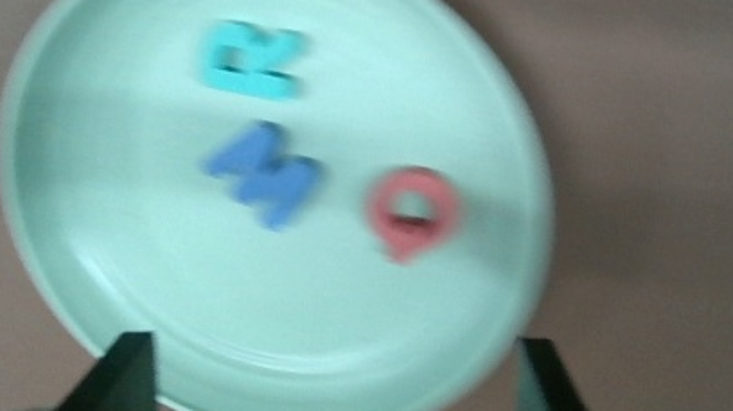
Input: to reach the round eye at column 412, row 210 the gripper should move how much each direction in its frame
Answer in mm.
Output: 22 millimetres to the right, 18 millimetres up, 101 millimetres forward
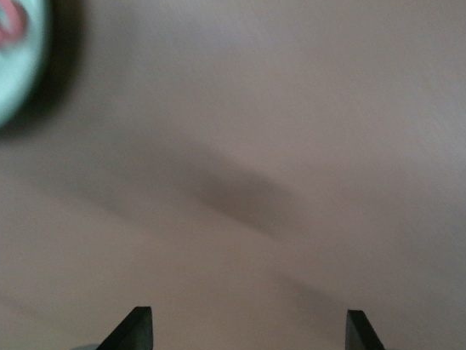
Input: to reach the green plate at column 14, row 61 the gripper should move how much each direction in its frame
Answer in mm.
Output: 165 millimetres to the left, 151 millimetres up, 72 millimetres forward
